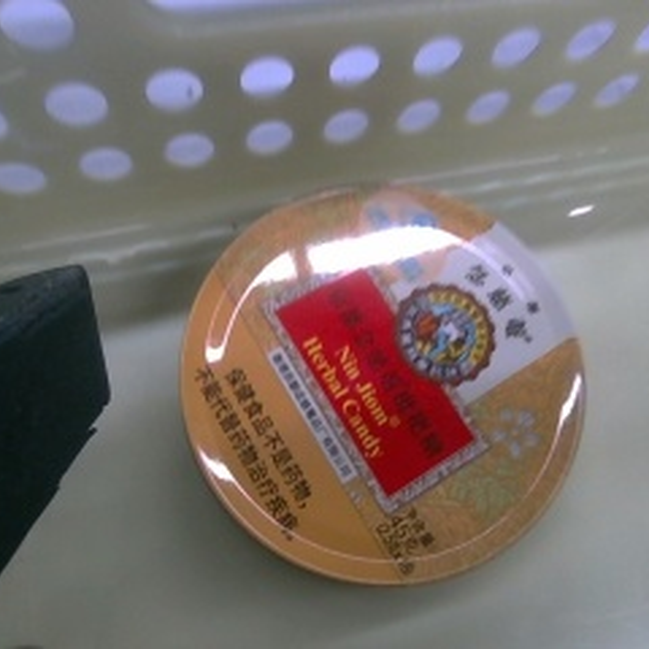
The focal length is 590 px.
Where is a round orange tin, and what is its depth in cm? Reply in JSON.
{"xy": [382, 371], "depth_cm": 9.8}
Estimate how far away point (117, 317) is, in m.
0.117
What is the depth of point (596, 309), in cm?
13.1
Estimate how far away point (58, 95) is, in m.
0.088
